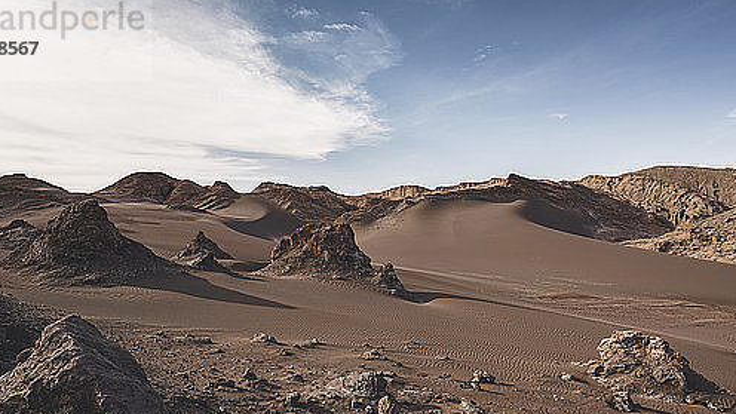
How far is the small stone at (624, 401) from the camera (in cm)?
527.0
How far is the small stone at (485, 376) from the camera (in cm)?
589.5
